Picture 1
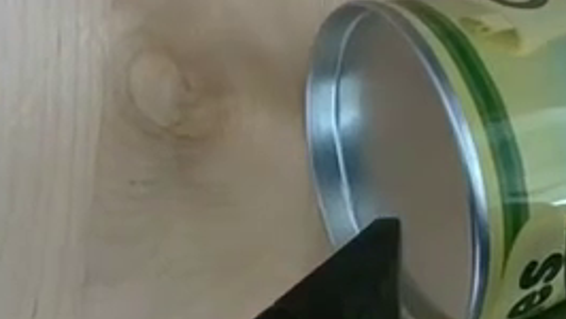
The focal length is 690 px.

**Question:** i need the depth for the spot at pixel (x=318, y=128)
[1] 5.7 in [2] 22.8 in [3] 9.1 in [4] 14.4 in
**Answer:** [1]

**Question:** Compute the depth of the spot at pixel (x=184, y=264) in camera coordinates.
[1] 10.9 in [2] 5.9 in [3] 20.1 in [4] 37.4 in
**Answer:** [2]

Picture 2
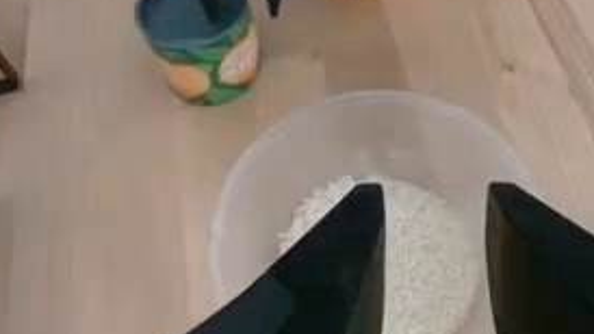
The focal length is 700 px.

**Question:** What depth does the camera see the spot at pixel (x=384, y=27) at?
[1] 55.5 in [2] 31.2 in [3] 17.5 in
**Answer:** [3]

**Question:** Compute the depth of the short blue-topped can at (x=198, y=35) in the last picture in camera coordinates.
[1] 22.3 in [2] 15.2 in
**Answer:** [2]

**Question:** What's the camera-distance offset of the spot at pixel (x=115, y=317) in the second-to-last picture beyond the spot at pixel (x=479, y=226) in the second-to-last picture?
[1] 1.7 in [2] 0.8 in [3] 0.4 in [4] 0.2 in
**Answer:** [1]

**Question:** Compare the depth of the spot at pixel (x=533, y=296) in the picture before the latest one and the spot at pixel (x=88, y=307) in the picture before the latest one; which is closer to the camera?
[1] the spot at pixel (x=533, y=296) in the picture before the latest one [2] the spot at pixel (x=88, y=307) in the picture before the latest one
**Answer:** [1]

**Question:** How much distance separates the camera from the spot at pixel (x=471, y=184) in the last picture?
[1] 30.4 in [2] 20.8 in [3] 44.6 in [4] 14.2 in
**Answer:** [4]

